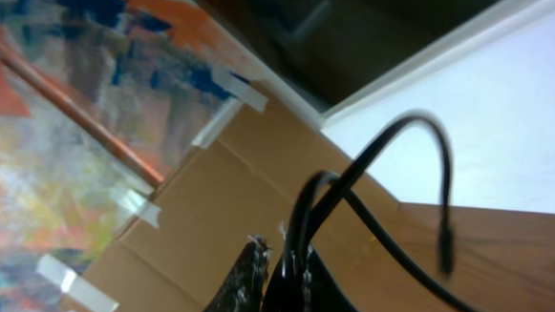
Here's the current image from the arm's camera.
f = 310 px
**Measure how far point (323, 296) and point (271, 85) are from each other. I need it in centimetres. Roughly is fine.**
93 cm

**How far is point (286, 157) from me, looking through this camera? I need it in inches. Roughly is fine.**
37 in

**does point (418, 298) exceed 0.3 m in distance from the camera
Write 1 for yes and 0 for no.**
1

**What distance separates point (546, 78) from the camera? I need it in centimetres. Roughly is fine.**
38 cm

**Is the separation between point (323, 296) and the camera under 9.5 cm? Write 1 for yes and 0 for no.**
1

